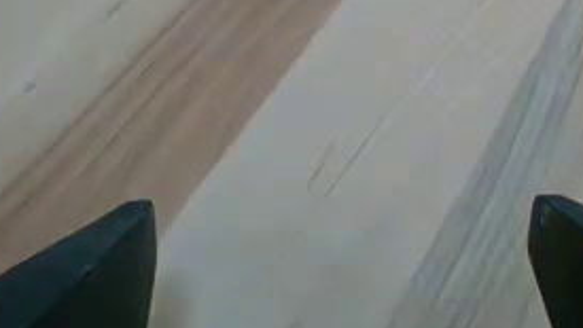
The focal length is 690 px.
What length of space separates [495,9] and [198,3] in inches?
2.61

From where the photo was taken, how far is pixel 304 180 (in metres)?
0.133

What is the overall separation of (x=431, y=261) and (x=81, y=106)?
74mm

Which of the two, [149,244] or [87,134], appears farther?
[87,134]

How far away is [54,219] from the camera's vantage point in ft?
0.415

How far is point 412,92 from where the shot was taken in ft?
0.466

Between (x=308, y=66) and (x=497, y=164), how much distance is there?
43 mm

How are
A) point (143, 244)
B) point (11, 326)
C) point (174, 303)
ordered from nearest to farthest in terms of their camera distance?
point (11, 326)
point (143, 244)
point (174, 303)

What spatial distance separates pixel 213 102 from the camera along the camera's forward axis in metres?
0.138

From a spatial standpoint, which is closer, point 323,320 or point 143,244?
point 143,244

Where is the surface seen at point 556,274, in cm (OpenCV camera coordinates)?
(3.8, 1.6, 10.0)

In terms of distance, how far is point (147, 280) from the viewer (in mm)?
101

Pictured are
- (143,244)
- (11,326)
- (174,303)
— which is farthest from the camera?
(174,303)

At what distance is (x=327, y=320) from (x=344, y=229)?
0.017 metres

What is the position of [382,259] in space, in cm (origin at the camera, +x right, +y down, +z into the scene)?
(1.7, 1.7, 12.7)

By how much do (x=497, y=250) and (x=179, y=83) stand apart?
70 millimetres

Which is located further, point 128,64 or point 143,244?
point 128,64

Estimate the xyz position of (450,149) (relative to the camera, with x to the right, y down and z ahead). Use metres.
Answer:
(0.031, -0.003, 0.137)

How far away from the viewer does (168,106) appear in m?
0.138

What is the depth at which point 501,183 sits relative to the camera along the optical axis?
0.135m

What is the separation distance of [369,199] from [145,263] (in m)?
0.048

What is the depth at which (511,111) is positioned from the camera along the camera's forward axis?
0.141m

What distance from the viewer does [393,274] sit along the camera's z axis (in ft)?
0.414
